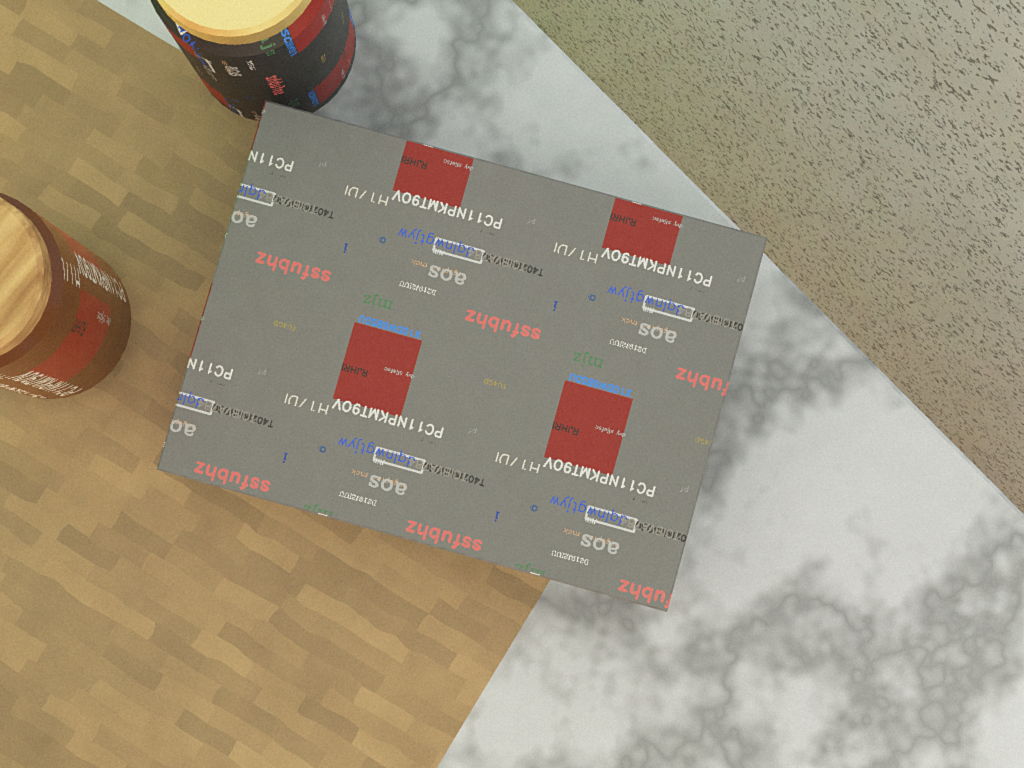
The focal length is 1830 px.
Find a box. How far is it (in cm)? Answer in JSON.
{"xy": [464, 355], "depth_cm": 74.1}
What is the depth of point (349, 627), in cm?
79.1
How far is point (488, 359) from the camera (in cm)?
74.1
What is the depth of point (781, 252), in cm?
134.7
